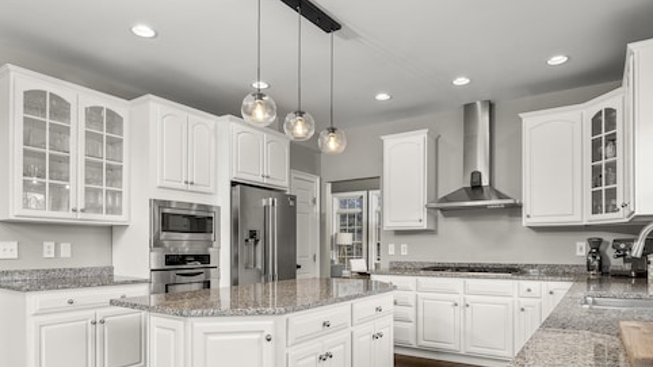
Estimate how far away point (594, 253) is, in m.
3.85
